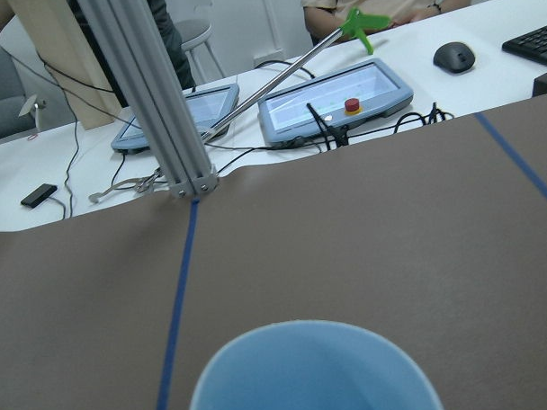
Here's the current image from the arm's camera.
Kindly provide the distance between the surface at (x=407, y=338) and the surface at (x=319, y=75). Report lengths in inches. 32.6
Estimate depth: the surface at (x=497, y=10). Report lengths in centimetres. 106.3
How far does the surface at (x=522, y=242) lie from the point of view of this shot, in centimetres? 39.3
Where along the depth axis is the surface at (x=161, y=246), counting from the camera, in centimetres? 53.3
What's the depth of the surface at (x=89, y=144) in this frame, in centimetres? 111.5
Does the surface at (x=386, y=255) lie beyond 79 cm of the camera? No.
